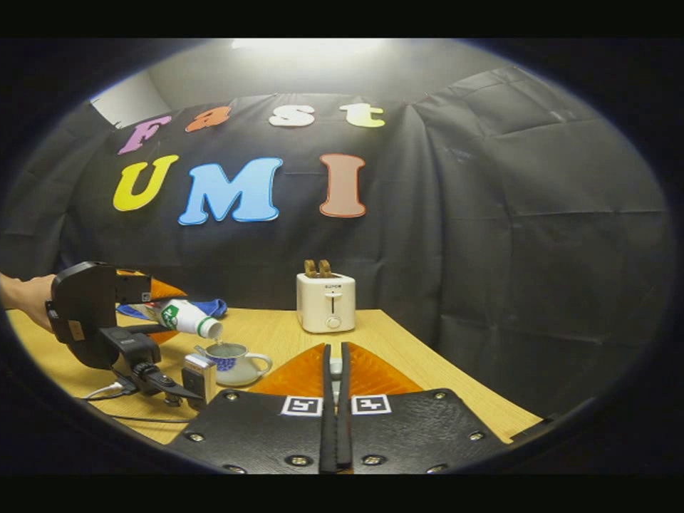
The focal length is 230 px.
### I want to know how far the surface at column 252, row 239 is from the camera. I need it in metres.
0.682 metres

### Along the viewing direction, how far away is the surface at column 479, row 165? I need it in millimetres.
565 millimetres

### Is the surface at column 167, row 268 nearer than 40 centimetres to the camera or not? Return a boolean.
False

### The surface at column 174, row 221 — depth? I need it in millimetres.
629 millimetres

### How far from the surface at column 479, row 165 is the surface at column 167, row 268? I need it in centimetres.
112.4 centimetres

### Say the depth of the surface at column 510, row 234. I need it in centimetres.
47.7 centimetres

